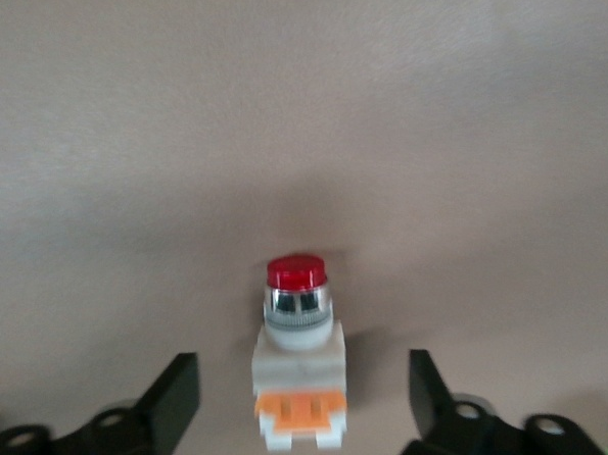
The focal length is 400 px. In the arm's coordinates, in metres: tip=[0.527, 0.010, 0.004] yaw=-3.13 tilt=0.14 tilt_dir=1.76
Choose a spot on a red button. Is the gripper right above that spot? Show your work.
Red button: at (296, 271)
Going straight down, the gripper lands at: (305, 364)
Error right in the picture ≈ -0.002 m
Error up in the picture ≈ 0.043 m
Picture right, in the arm's axes = (cos(yaw), sin(yaw)) = (cos(-3.13), sin(-3.13)) = (-1.000, -0.012)
Picture up, in the arm's axes = (-sin(yaw), cos(yaw)) = (0.012, -1.000)
Move = error right × picture right + error up × picture up = -0.002 × (-1.000, -0.012) + 0.043 × (0.012, -1.000) = (0.003, -0.043) m
New position = tip + move = (0.527, 0.010) + (0.003, -0.043) = (0.530, -0.033) m
Length of the move = √(0.003² + (-0.043)²) = 0.043 m
Lined up (within 0.02 m)? 0.043 ≥ 0.02, so no
